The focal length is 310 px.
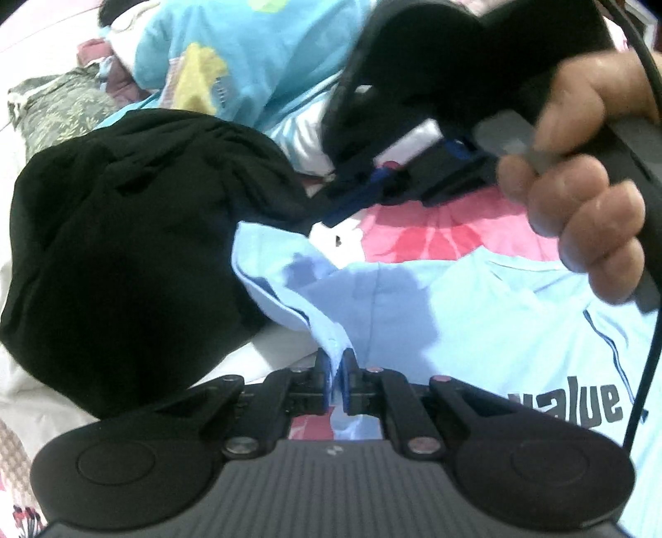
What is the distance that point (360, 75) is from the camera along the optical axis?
96mm

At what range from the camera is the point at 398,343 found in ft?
0.88

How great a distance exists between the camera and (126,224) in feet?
0.59

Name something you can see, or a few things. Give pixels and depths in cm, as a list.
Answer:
- black garment (124, 265): 18.1 cm
- light blue shirt (476, 315): 27.9 cm

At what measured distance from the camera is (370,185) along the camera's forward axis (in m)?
0.17

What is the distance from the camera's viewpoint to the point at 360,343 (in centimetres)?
27.0

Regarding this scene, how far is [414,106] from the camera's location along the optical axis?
0.11 metres

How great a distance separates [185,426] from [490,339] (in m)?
0.27

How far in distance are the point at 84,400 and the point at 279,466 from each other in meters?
0.24

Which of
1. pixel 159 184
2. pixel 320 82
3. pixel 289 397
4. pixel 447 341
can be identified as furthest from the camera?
pixel 320 82

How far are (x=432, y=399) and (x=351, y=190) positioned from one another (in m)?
0.13

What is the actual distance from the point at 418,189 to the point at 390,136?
2.26 inches

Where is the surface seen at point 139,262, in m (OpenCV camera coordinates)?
(-0.138, -0.015, 0.188)

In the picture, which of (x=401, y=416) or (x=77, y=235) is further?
(x=77, y=235)

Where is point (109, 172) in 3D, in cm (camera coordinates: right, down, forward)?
(-17.0, -8.4, 17.7)

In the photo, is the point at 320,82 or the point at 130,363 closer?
the point at 130,363

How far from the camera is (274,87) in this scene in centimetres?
33.8

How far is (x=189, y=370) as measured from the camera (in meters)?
0.21
